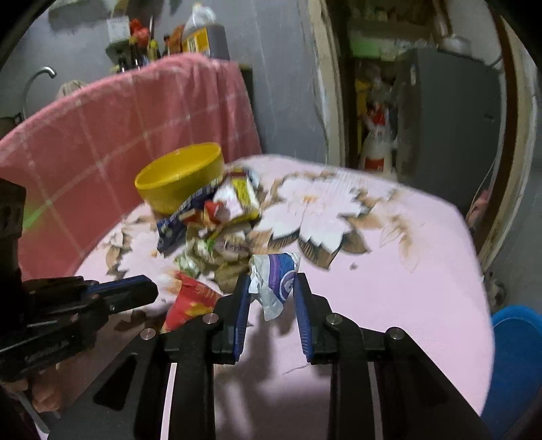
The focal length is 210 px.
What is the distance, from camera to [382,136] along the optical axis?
1.19 meters

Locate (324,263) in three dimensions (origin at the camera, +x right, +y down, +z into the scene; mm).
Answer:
(44, 30, 162)

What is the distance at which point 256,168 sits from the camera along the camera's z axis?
303mm

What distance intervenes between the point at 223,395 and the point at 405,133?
51.59 inches

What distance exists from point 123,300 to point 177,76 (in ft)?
1.30

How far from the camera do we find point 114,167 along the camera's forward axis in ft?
0.84

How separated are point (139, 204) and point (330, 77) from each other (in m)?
0.56

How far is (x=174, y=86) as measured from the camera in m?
0.30

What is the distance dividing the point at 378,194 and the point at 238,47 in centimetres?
62.6

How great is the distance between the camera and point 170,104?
313 millimetres

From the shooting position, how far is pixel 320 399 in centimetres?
8.2

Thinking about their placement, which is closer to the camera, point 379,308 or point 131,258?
point 379,308

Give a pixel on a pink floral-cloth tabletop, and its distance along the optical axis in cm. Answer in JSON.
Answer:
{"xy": [390, 288], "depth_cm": 12.4}

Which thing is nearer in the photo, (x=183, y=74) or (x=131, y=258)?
(x=131, y=258)

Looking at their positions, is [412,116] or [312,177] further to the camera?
[412,116]

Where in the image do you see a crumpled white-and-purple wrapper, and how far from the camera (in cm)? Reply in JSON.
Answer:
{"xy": [276, 281], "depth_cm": 10.4}

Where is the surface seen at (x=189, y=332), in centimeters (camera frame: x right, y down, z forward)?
(-3.0, 4.0, 6.7)

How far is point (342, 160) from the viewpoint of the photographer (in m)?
0.63

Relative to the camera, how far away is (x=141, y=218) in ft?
0.90
